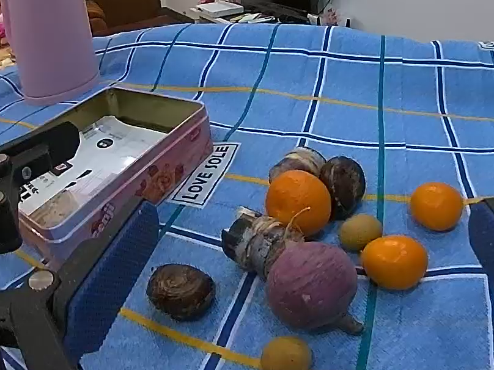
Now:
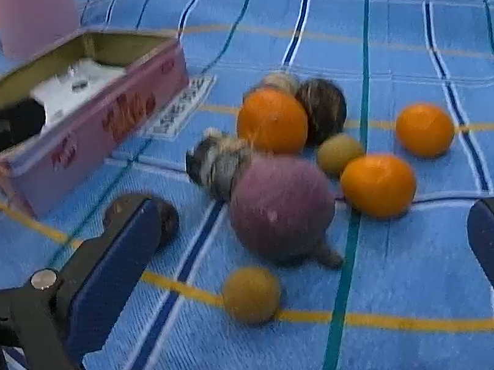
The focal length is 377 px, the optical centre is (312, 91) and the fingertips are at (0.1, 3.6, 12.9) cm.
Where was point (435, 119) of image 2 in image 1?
[446, 197]
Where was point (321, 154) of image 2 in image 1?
[343, 232]
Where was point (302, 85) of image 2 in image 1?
[325, 164]
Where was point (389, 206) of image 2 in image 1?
[403, 280]
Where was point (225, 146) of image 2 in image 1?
[259, 226]
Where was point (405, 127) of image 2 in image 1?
[419, 204]
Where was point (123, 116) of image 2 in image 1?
[154, 185]
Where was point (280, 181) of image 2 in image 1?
[313, 266]
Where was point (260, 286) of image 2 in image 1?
[295, 353]
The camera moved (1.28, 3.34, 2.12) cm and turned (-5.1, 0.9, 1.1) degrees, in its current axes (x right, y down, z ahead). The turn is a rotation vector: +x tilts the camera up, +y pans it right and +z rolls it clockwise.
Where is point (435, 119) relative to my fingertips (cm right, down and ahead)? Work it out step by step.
Match in image 1: (446, 197)
Lens distortion: too large to triangulate
Estimated depth ≈ 23.2 cm
Right of the camera ≈ 7.9 cm
Down from the camera ≈ 1.8 cm
Offset = (right, down, depth) - fingertips = (7.9, 1.8, 23.2) - (0.1, 3.6, 12.9) = (7.8, -1.8, 10.3) cm
Between the fingers? no
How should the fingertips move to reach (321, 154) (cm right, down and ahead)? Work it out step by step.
Match in image 1: (343, 232)
Lens distortion: too large to triangulate
Estimated depth ≈ 22.5 cm
Right of the camera = (x - centre x) × depth / focal length = (321 - 312) × 22.5 / 377 = 0.5 cm
Down from the camera = (y - centre y) × depth / focal length = (154 - 91) × 22.5 / 377 = 3.8 cm
Offset = (right, down, depth) - fingertips = (0.5, 3.8, 22.5) - (0.1, 3.6, 12.9) = (0.4, 0.2, 9.6) cm
Between the fingers? no
